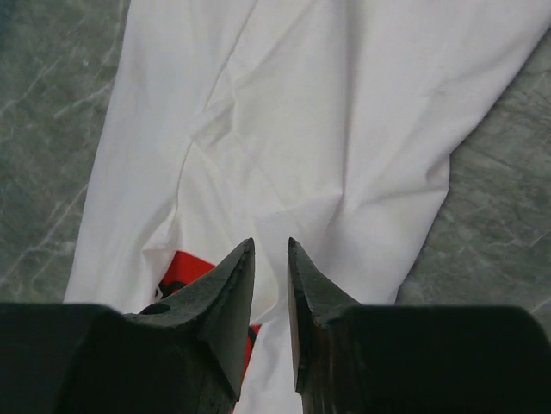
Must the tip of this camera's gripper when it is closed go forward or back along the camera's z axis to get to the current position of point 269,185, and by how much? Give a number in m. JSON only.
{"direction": "forward", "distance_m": 0.091}

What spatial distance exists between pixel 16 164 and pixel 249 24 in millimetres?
305

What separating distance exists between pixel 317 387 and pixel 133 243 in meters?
0.268

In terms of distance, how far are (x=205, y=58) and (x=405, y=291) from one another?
0.216 meters

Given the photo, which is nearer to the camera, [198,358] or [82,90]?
[198,358]

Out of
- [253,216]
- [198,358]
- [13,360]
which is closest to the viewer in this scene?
[13,360]

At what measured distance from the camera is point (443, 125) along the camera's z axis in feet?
0.617

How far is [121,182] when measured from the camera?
293mm

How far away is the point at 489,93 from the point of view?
0.593 feet

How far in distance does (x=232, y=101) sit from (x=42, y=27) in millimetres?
235

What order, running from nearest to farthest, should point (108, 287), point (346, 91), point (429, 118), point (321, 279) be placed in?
point (321, 279), point (429, 118), point (346, 91), point (108, 287)

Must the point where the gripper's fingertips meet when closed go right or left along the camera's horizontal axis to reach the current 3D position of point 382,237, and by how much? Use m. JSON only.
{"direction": "right", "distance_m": 0.069}

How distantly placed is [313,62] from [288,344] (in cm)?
19.9

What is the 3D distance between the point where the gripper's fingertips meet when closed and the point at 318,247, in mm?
91

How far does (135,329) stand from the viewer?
0.042 metres

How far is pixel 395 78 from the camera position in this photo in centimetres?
19.7

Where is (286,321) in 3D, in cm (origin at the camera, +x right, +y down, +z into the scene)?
(0.3, 8.5, 24.9)

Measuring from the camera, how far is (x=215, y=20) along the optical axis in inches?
9.56

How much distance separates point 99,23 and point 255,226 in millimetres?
233

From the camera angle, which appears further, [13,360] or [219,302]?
[219,302]

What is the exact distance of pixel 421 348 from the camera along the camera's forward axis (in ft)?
0.102

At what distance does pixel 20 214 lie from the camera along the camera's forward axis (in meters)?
0.369

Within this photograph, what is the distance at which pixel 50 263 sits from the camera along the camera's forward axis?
0.357 metres

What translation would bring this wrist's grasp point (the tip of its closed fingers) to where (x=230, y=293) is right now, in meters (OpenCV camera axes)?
(-0.010, 0.007, -0.052)

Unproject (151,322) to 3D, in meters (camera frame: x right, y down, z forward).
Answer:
(-0.024, 0.022, 0.062)

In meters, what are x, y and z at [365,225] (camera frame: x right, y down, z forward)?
(0.054, 0.013, 0.220)

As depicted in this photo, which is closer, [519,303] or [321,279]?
[321,279]
